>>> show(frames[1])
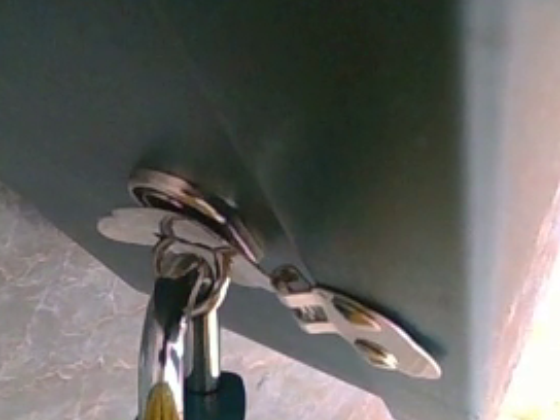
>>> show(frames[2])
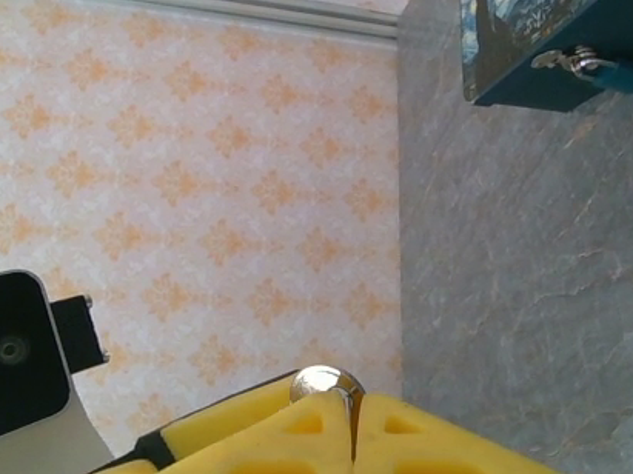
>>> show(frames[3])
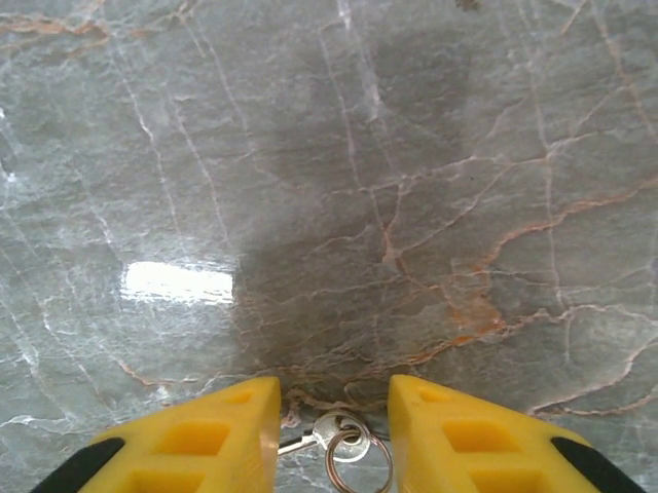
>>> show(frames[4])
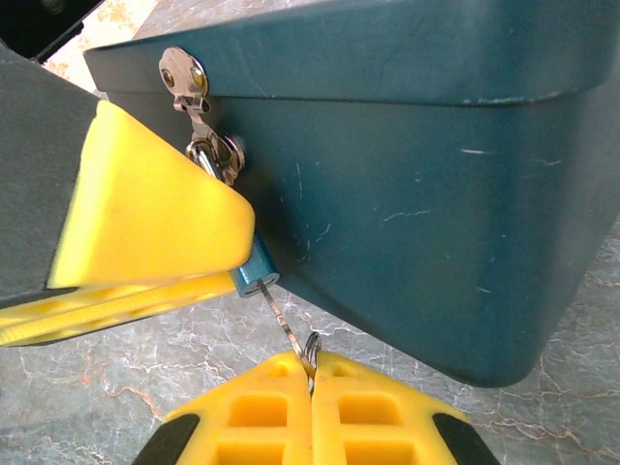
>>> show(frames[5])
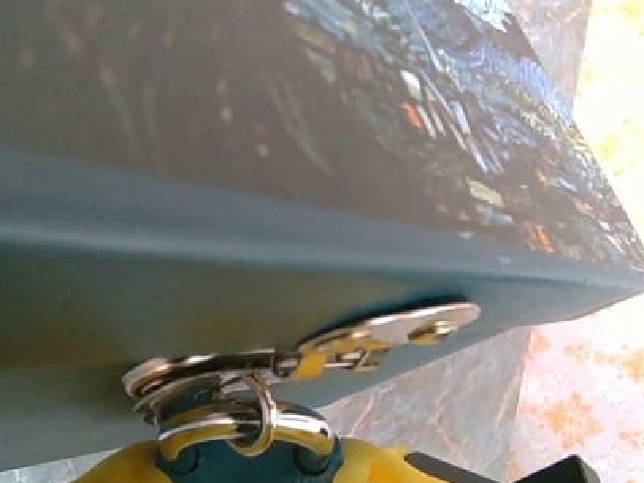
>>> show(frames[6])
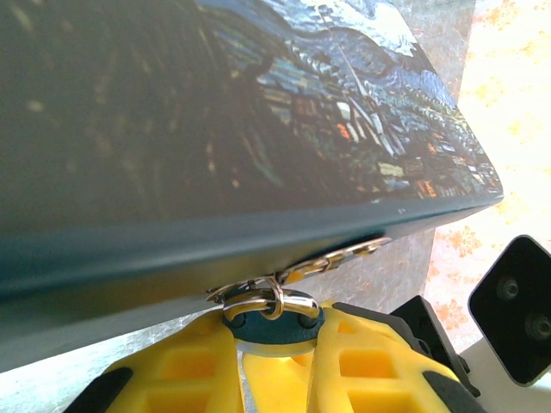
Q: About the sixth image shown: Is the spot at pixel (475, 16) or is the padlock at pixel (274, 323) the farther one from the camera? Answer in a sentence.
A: Of the two, the spot at pixel (475, 16) and the padlock at pixel (274, 323), the farther is the spot at pixel (475, 16).
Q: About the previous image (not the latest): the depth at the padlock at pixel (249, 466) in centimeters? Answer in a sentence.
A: The camera's distance to the padlock at pixel (249, 466) comes out to 7.9 cm.
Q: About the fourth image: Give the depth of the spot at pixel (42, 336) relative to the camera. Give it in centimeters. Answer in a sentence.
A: The camera sees the spot at pixel (42, 336) at a depth of 9.7 cm.
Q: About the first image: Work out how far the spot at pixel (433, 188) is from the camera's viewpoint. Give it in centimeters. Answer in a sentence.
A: The estimated depth of the spot at pixel (433, 188) from the camera is 6.3 cm.
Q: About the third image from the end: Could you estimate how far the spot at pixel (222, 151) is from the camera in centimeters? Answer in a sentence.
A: Along the camera's viewing axis, the spot at pixel (222, 151) is 9.4 cm out.
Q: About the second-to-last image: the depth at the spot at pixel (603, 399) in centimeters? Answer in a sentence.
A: The scene depth at the spot at pixel (603, 399) is 65.5 cm.
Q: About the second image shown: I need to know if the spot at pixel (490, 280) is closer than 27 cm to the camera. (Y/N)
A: N.
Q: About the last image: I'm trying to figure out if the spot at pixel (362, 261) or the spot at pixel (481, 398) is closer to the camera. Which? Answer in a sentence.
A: Looking at the spot at pixel (362, 261) and the spot at pixel (481, 398), what sits nearer the lens is the spot at pixel (481, 398).
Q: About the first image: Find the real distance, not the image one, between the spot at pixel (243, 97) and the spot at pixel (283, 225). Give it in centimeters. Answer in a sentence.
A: The direct distance between the spot at pixel (243, 97) and the spot at pixel (283, 225) works out to 2.2 cm.
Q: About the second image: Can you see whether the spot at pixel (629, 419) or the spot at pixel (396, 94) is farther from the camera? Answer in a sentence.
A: As for the spot at pixel (629, 419) and the spot at pixel (396, 94), the farther away is the spot at pixel (396, 94).
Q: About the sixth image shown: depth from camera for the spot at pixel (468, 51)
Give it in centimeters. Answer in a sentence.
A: The spot at pixel (468, 51) lies at roughly 65.8 cm from the camera.
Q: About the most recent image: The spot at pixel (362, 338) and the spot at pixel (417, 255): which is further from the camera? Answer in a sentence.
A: Of the pair the spot at pixel (362, 338) and the spot at pixel (417, 255), the one farther out is the spot at pixel (417, 255).
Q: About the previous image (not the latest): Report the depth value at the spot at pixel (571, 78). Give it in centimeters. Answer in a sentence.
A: The spot at pixel (571, 78) has a depth from the camera of 59.3 cm.
